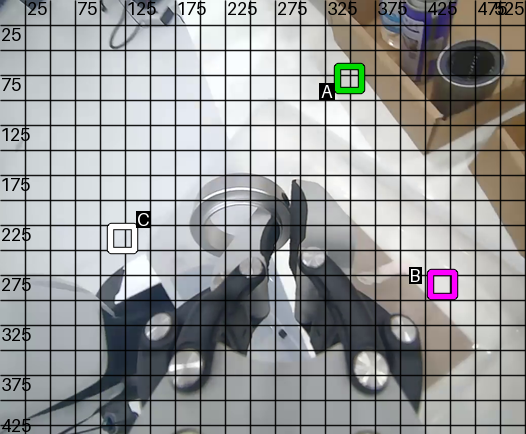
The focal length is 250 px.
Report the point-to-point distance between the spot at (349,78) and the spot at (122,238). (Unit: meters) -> Straight line: 1.50 m.
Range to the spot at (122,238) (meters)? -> 1.44 m.
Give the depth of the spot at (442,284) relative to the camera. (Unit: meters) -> It's about 0.21 m away.
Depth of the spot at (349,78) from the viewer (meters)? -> It's roughly 0.29 m from the lens.
